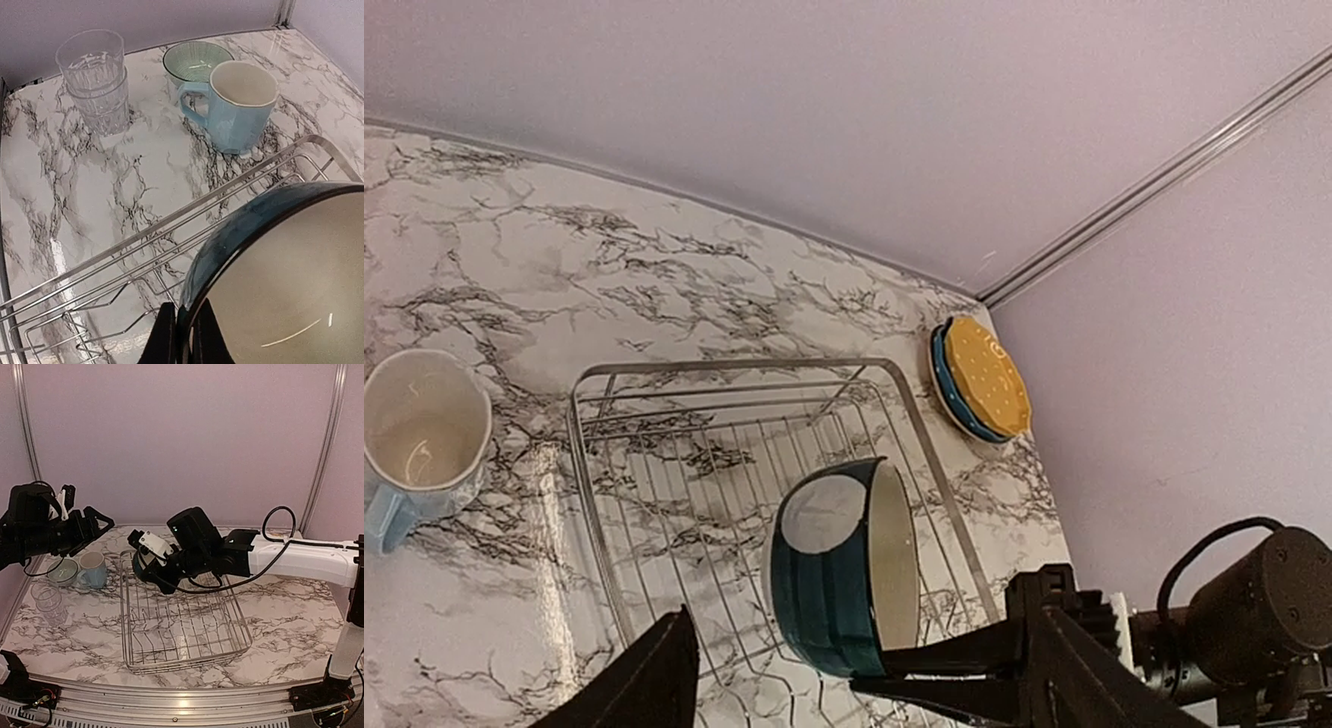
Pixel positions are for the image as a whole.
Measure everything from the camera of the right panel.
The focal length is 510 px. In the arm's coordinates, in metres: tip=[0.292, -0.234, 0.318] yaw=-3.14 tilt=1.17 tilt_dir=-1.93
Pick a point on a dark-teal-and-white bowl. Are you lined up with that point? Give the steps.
Dark-teal-and-white bowl: pixel (832, 584)
Spot straight below the gripper: (582, 648)
Error right in the image ≈ 0.055 m
Error up in the image ≈ 0.032 m
Image right, in the arm's axes = (cos(yaw), sin(yaw)) = (cos(-3.14), sin(-3.14)) = (-1.000, -0.002)
Image up, in the arm's axes = (-sin(yaw), cos(yaw)) = (0.002, -1.000)
Move = error right × image right + error up × image up = 0.055 × (-1.000, -0.002) + 0.032 × (0.002, -1.000) = (-0.055, -0.032) m
Target = tip + move = (0.292, -0.234) + (-0.055, -0.032) = (0.237, -0.266) m
Distance to move = √((-0.055)² + (-0.032)²) = 0.064 m
Lined up (within 0.02 m)? 0.064 ≥ 0.02, so no
